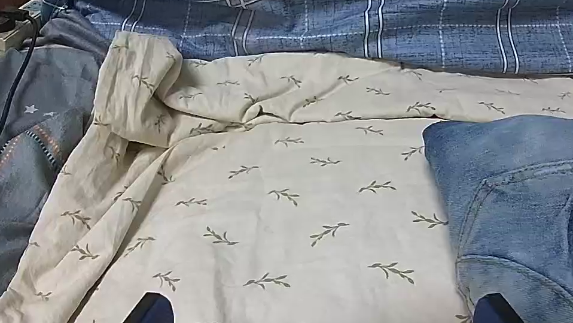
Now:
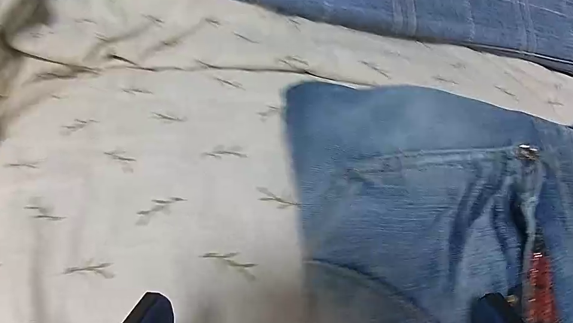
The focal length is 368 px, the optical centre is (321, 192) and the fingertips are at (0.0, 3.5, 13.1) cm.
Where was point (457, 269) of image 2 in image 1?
out of view
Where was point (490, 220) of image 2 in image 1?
out of view
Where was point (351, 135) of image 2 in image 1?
[483, 158]
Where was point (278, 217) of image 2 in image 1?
[429, 233]
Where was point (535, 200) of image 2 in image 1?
out of view
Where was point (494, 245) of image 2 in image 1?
out of view
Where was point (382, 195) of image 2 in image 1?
[513, 200]
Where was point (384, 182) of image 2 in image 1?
[513, 190]
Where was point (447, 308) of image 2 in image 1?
[570, 276]
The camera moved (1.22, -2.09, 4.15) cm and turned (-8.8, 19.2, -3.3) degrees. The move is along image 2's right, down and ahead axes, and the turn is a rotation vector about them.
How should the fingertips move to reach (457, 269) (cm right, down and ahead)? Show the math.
Match in image 1: out of view, so can't triangulate
Depth ≈ 12.2 cm
Right of the camera ≈ 4.8 cm
Down from the camera ≈ 2.7 cm
From the fingertips = (right, down, depth) − fingertips = (4.8, 2.7, 12.2) − (0.0, 3.5, 13.1) = (4.8, -0.8, -0.9) cm
Between the fingers? maybe
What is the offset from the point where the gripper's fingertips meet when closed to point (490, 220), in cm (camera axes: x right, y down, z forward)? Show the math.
Match in image 1: out of view, so can't triangulate
Depth ≈ 13.3 cm
Right of the camera ≈ 6.6 cm
Down from the camera ≈ 1.1 cm
From the fingertips = (right, down, depth) − fingertips = (6.6, 1.1, 13.3) − (0.0, 3.5, 13.1) = (6.6, -2.4, 0.2) cm
Between the fingers? no
